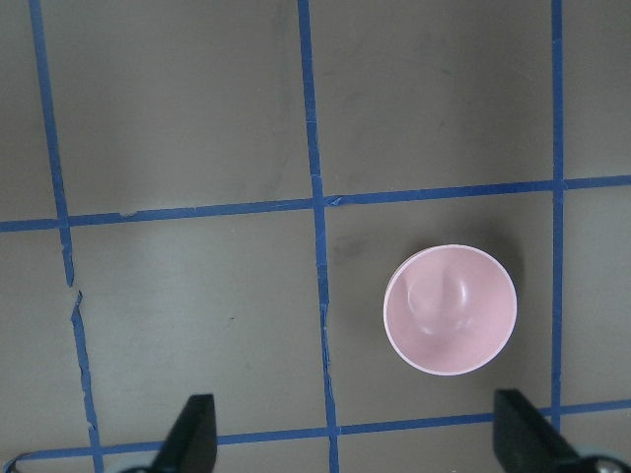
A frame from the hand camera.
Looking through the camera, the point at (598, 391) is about 0.486 meters away.
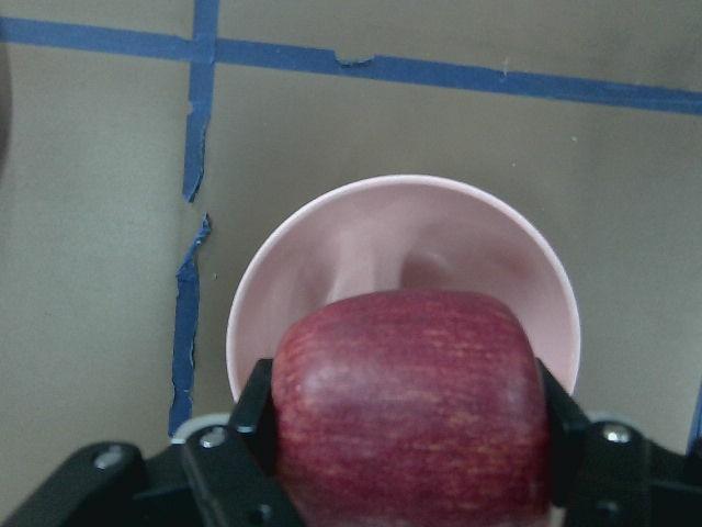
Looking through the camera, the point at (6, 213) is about 0.219 meters away.
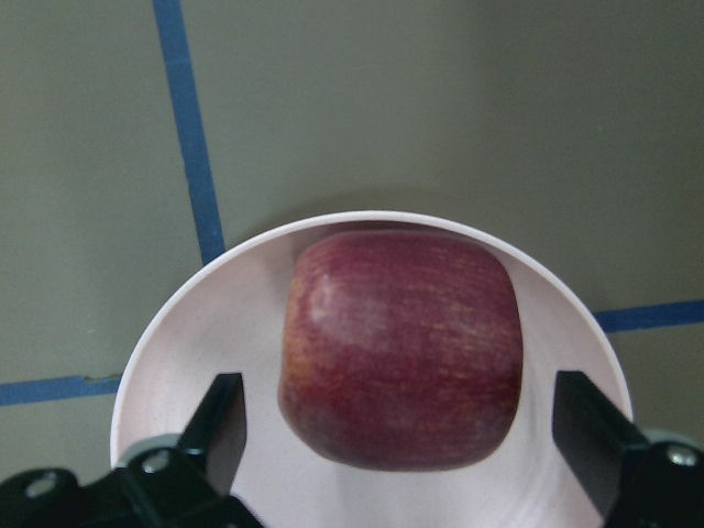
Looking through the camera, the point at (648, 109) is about 0.195 meters away.
